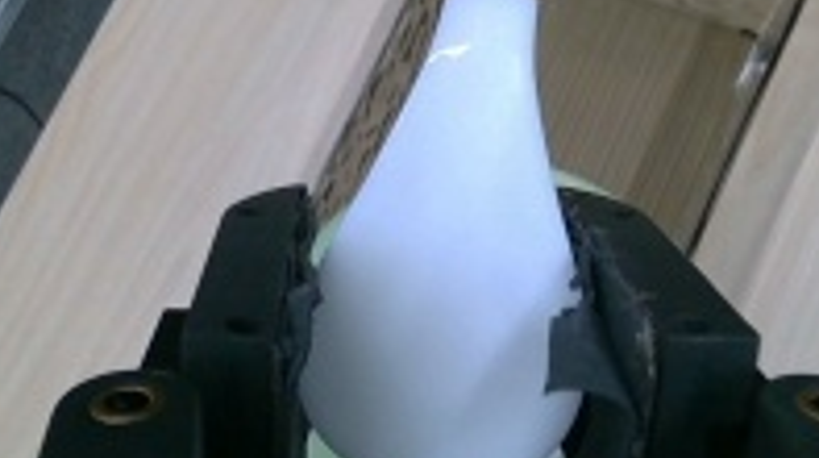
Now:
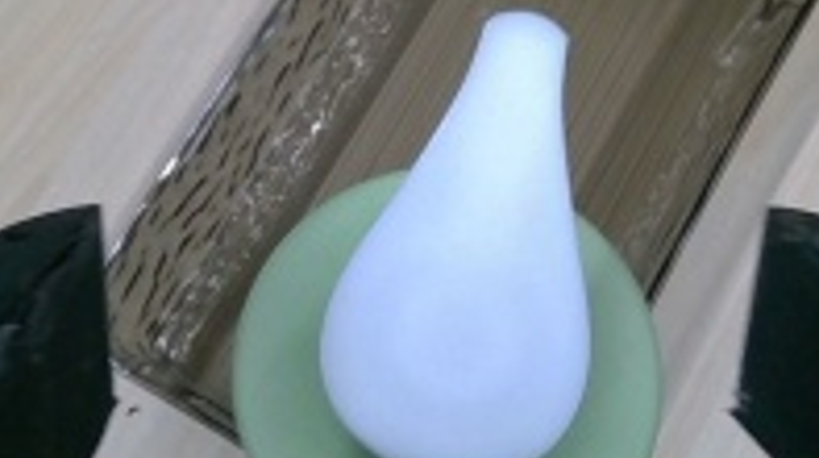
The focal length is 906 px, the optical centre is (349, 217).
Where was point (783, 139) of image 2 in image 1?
[784, 159]
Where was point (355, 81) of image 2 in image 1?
hidden
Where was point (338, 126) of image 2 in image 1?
hidden
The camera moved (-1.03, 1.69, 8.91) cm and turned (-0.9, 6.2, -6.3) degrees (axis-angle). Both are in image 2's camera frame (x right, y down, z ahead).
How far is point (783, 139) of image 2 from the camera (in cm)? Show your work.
In image 1: (784, 159)
Lens distortion: small
Without the rotation = (784, 159) rotated by (0.9, -6.2, 6.3) degrees = (674, 188)
Disparity in x = 674 - 783 = -109 px
Pixels from centre = 674 - 349 = 325 px
Depth = (focal length · move right - pixels from centre · move ahead) / disparity = (906 · (-1.03) - 325 · 8.91) / (-109) = (-933.18 - 2895.75) / (-109) = -3828.93 / (-109) = 35.1 cm
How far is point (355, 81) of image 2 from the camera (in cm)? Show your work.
In image 1: hidden, so can't triangulate
Depth ≈ 37.4 cm
